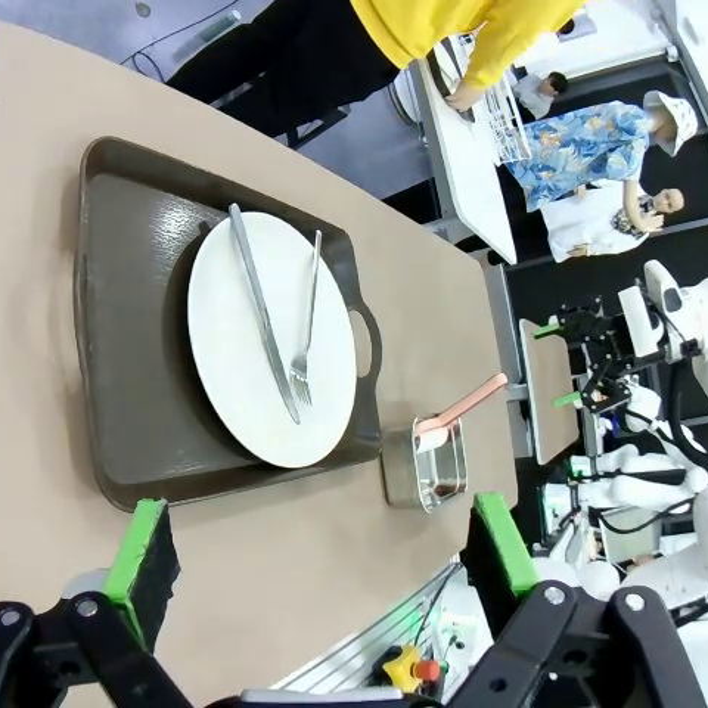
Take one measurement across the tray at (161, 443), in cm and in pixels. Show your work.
Actual size: about 28.1 cm
Edges: (206, 173), (248, 487)
Size in pixels = sqrt((248 - 206)^2 + (487 - 173)^2) = 317 px
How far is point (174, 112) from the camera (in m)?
0.476
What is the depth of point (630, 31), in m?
3.277
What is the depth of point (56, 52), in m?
0.368
